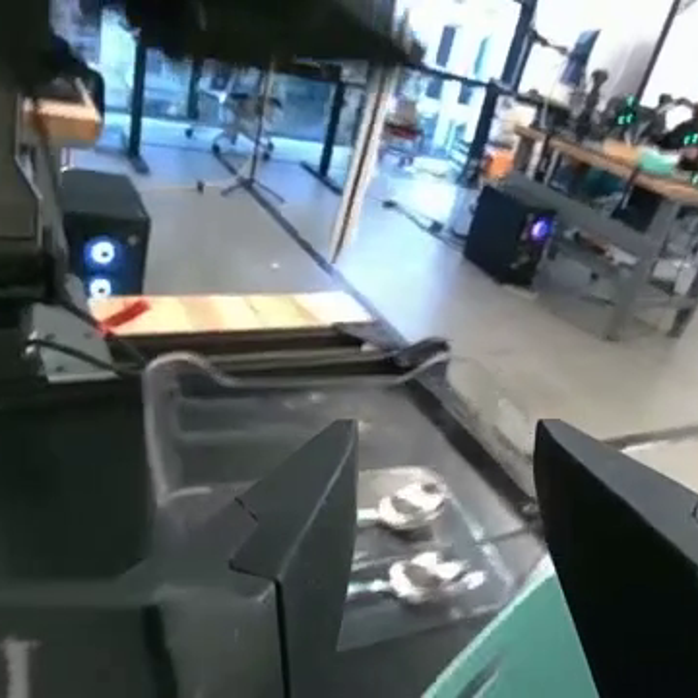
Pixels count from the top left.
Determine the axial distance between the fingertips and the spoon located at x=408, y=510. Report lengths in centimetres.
29.9 cm.

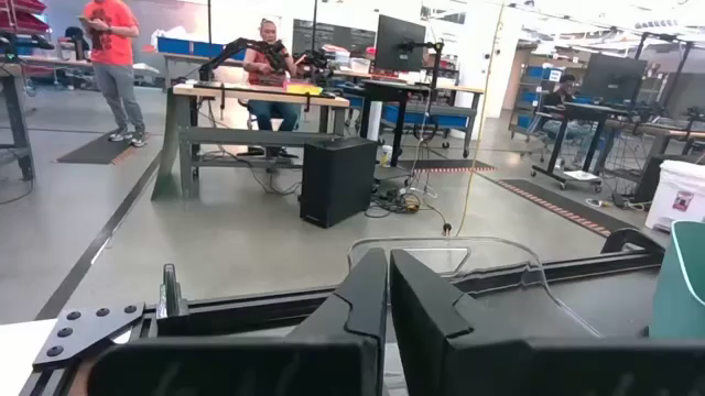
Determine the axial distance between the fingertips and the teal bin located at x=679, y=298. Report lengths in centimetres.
15.6 cm.

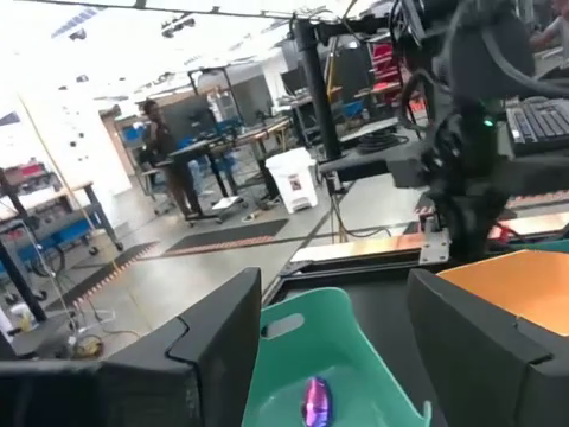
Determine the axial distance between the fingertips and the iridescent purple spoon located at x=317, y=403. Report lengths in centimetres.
24.9 cm.

